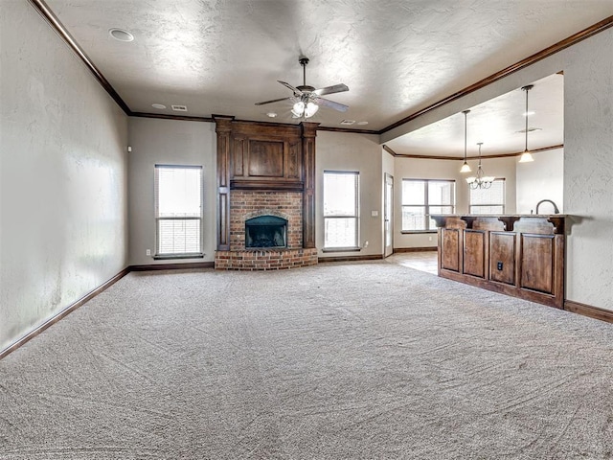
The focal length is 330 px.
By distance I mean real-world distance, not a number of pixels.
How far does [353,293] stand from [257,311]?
147 cm

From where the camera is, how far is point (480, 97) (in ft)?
16.1

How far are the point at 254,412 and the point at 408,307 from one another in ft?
8.33

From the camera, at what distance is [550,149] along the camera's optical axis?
848cm

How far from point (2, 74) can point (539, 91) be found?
613 centimetres

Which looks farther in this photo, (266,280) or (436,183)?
(436,183)

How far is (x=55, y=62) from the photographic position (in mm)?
3309

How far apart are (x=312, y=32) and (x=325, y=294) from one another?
3152 mm

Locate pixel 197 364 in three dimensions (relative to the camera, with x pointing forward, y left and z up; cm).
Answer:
(234, 78, -97)

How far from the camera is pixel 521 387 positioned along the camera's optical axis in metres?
2.01

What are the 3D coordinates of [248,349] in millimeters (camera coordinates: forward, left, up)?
(2623, 467, -962)

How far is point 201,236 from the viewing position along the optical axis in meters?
6.68

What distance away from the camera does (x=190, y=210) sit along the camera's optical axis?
663cm

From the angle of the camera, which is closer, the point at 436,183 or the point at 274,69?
the point at 274,69

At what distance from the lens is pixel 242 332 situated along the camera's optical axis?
3.02 m

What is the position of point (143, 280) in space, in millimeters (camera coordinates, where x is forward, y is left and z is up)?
(5430, 2726, -839)

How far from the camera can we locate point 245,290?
4.68 meters

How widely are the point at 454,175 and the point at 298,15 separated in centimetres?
796

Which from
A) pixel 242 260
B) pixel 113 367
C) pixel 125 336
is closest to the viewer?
pixel 113 367

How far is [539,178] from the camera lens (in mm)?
8750

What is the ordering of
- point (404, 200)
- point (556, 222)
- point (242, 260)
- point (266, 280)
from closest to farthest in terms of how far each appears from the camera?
point (556, 222)
point (266, 280)
point (242, 260)
point (404, 200)

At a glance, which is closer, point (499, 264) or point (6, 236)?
point (6, 236)

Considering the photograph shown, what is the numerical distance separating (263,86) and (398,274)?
391cm
